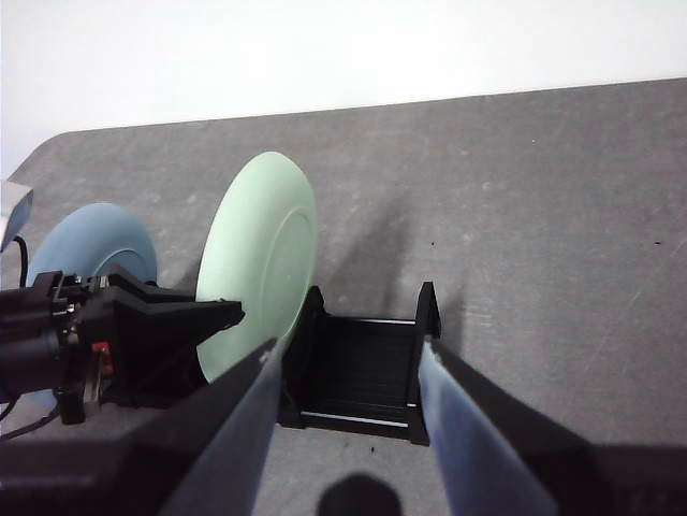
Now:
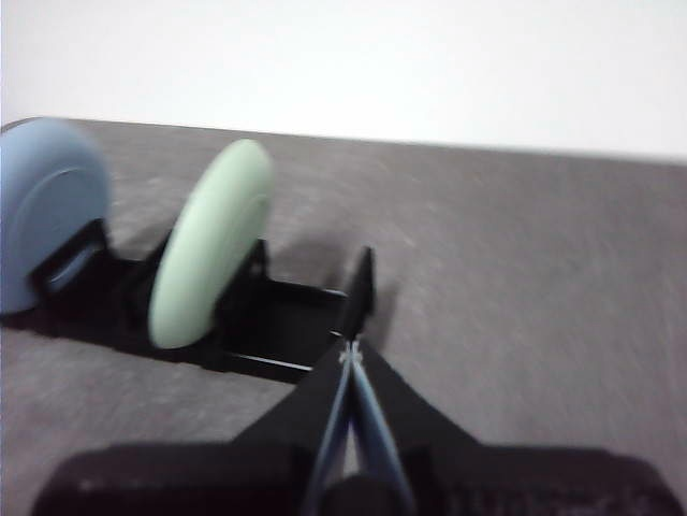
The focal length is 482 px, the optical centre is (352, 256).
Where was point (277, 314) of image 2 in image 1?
[343, 352]
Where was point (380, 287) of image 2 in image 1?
[443, 303]
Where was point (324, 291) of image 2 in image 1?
[387, 322]
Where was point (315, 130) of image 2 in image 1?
[342, 102]
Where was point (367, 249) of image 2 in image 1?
[426, 285]
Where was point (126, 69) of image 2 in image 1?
[134, 74]
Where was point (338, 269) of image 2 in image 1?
[396, 284]
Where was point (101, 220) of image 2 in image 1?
[153, 281]
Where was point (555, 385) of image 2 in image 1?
[650, 406]
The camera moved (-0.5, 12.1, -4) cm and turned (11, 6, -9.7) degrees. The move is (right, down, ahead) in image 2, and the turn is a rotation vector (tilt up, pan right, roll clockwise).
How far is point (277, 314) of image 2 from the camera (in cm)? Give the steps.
Match in image 1: (343, 352)
Lens distortion: small
With the camera's turn undone = (343, 352) rotated by (-11, -6, 9.7) degrees = (265, 447)
Shift in y = 447 - 314 = 133 px
Pixels from centre = 447 - 256 = 191 px
Depth = (focal length · move down - pixels from centre · move ahead) / shift = (482 · 12.1 - 191 · (-4)) / 133 = (5832.2 - (-764)) / 133 = 6596.2 / 133 = 49.6 cm
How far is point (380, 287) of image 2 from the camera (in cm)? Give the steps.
Match in image 1: (443, 303)
Lens distortion: small
With the camera's turn undone = (443, 303) rotated by (-11, -6, 9.7) degrees = (377, 409)
Shift in y = 409 - 287 = 122 px
Pixels from centre = 409 - 256 = 153 px
Depth = (focal length · move down - pixels from centre · move ahead) / shift = (482 · 12.1 - 153 · (-4)) / 122 = (5832.2 - (-612)) / 122 = 6444.2 / 122 = 52.8 cm
